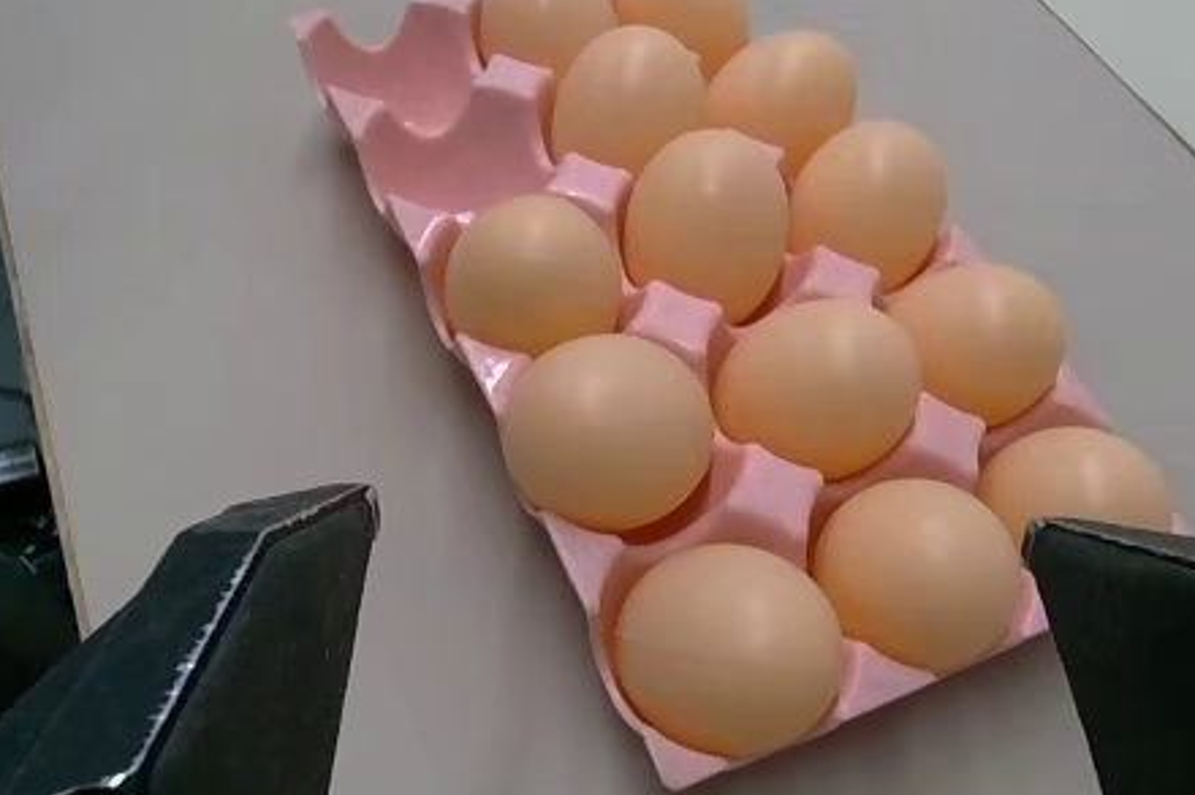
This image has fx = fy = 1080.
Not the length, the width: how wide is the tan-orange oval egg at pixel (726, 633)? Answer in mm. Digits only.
41

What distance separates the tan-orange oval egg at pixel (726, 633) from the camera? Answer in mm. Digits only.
189

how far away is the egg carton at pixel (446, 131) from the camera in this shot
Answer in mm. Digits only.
280

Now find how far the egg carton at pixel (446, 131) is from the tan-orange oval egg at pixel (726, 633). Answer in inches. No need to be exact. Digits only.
6

